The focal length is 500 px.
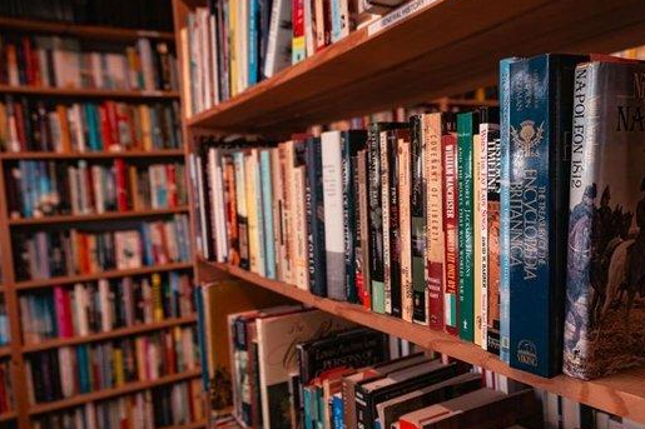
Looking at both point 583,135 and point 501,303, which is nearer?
point 583,135

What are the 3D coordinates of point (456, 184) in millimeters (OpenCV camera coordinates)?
(158, -35, 583)

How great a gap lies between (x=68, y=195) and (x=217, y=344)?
1.51m

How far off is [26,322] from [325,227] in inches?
85.0

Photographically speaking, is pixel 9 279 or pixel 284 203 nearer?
pixel 284 203

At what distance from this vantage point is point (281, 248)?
39.5 inches

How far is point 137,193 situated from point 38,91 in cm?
65

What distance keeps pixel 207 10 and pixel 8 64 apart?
5.09 ft

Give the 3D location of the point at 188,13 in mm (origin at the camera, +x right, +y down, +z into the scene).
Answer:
(-396, -597, 1492)

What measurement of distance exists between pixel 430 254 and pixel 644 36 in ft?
1.58

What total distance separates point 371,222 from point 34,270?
2237 millimetres

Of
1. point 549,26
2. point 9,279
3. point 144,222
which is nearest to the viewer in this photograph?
point 549,26

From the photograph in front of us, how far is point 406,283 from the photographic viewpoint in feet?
2.22

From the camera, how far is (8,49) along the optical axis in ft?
7.67

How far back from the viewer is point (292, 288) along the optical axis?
0.96m

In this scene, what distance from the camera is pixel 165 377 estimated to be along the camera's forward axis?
8.78 feet

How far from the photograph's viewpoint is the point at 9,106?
234 cm

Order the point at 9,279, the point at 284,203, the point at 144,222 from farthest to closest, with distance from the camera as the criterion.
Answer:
1. the point at 144,222
2. the point at 9,279
3. the point at 284,203

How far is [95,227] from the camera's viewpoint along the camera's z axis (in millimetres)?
2725

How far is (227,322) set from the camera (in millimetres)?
1410

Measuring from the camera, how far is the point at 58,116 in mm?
2450

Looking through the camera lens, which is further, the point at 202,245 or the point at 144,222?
the point at 144,222

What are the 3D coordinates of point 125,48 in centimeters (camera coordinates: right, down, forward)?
(-107, -91, 275)
